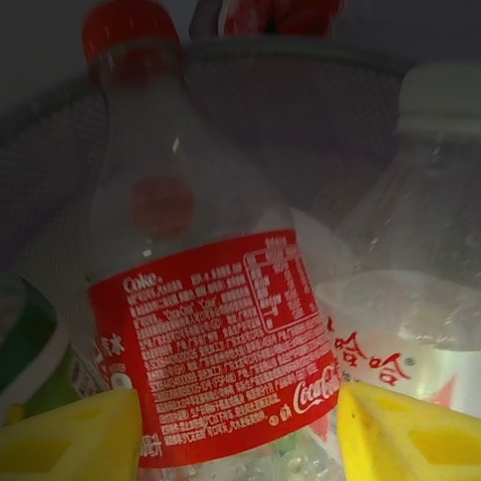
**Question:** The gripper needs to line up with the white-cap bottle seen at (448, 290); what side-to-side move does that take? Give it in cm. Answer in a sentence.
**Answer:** For the fingers to line up with the white-cap bottle seen at (448, 290), the hand should shift 5.9 cm to the right.

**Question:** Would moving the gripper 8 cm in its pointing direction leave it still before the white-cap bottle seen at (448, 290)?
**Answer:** No.

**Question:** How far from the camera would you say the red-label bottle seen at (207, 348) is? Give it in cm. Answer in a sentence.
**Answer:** The camera depth at the red-label bottle seen at (207, 348) is 9.8 cm.

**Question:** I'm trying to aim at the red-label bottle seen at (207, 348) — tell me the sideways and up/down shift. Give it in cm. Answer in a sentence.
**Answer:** The lateral and vertical move bringing the gripper in line with the red-label bottle seen at (207, 348) is 0.7 cm to the left and 0.8 cm up.

